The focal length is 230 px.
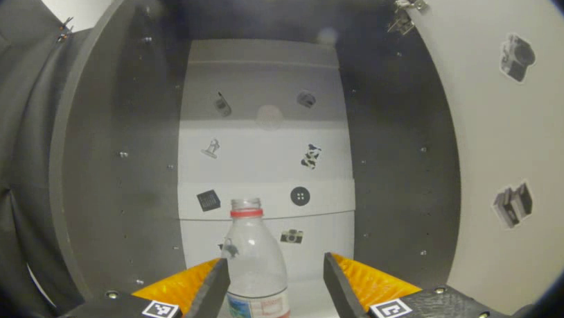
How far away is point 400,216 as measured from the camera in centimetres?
30.9

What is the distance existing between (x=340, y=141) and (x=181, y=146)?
1.153 feet

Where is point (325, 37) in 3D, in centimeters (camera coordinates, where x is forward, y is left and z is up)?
(49.0, -11.6, 35.5)

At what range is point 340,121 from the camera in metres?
0.501

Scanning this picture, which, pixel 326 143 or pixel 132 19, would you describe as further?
pixel 326 143

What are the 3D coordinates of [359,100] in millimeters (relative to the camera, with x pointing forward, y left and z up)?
(430, -163, 137)

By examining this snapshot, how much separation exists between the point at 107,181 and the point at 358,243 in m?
0.470

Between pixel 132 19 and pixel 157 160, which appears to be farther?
pixel 157 160

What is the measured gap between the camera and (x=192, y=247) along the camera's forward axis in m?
0.399

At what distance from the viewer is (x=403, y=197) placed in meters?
0.306

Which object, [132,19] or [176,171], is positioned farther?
[176,171]

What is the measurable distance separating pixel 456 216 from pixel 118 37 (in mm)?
460

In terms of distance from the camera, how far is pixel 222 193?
429mm

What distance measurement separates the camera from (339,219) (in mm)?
464

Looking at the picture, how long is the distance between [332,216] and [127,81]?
467mm

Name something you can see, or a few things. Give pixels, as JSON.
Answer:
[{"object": "pale cabinet door", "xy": [520, 122]}, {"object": "clear plastic bottle", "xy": [256, 275]}]

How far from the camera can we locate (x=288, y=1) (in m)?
0.339

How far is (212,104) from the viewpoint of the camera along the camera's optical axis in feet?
1.499
